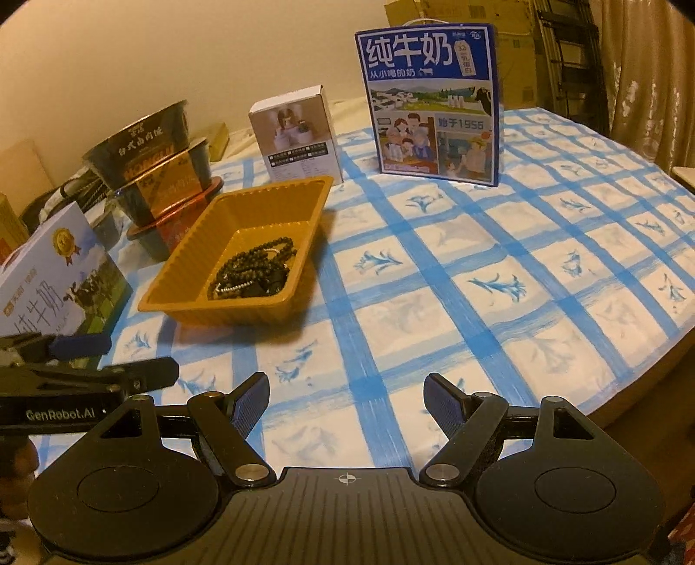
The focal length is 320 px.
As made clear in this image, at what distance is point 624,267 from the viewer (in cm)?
30.1

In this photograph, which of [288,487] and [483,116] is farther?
[483,116]

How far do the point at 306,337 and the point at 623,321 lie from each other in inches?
13.72

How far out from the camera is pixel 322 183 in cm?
46.9

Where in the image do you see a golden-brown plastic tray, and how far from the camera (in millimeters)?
(191, 261), 428 millimeters

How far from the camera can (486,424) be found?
73 mm

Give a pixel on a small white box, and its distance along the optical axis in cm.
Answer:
(298, 135), 51.4 cm

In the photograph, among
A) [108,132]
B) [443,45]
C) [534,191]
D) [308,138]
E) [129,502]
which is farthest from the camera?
[108,132]

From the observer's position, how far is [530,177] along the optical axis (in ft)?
1.60

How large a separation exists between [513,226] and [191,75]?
1.28 metres

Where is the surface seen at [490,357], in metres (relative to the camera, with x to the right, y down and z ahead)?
(0.130, 0.051, 0.270)

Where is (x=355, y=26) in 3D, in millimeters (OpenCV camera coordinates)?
(35, -1103, 958)

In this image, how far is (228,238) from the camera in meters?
0.51

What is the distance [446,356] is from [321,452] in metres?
0.14

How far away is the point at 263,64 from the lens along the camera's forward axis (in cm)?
100.6

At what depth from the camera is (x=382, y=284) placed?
370mm

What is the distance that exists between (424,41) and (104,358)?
0.68 meters

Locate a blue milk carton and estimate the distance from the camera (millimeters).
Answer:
(432, 104), 439 millimeters

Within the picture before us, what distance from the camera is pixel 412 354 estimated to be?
0.963ft

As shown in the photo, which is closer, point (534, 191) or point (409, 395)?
point (409, 395)
